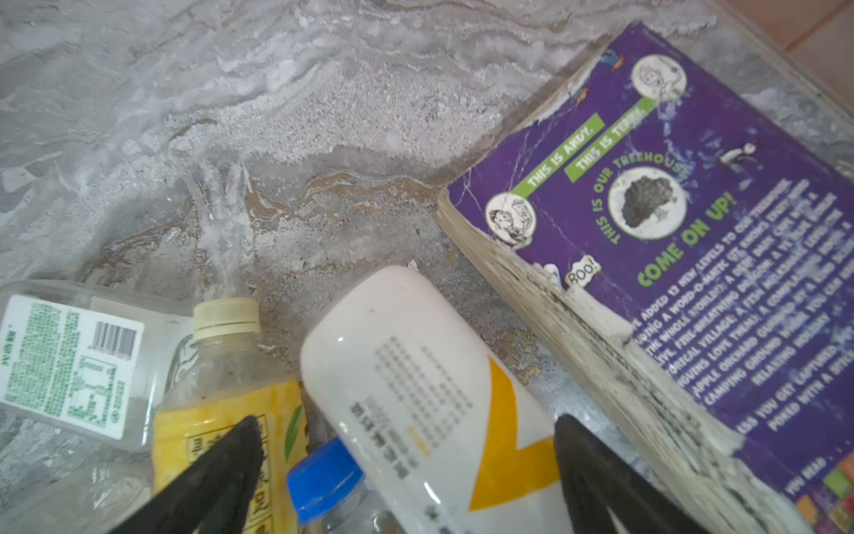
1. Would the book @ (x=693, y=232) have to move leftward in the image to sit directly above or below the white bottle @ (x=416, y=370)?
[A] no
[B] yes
[B]
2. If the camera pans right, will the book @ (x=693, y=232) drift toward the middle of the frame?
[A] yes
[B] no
[A]
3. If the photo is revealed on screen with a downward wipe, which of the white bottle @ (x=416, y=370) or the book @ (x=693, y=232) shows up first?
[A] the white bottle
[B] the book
[B]
